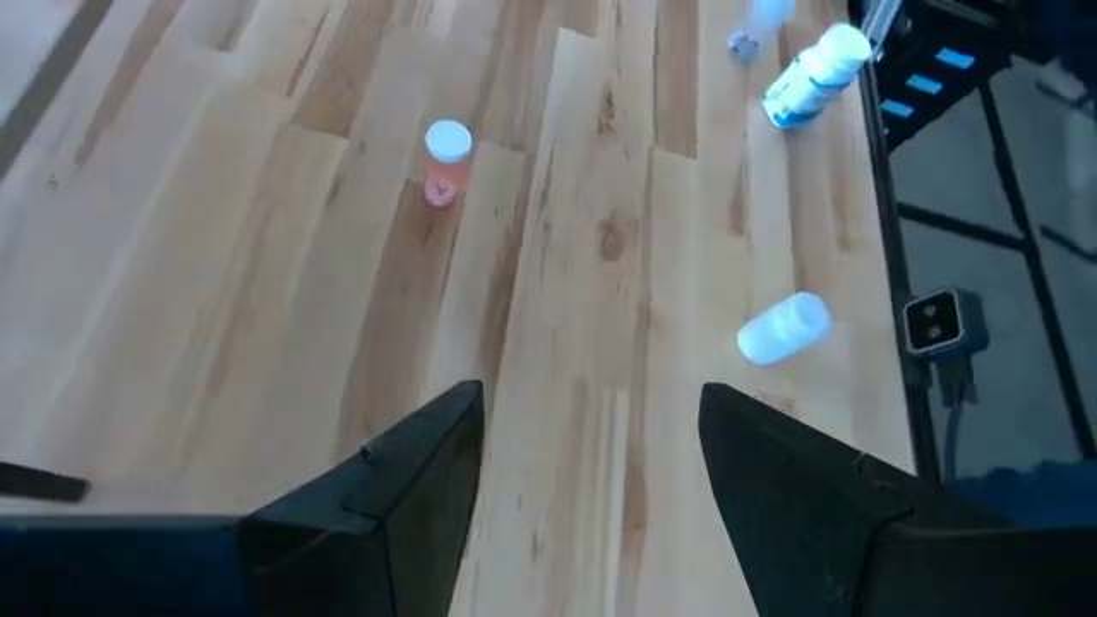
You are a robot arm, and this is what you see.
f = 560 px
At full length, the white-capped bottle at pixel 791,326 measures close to 2.6 inches.
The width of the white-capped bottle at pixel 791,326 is 1.3 inches.
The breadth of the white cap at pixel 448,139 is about 1.1 inches.
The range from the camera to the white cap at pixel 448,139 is 13.0 inches.
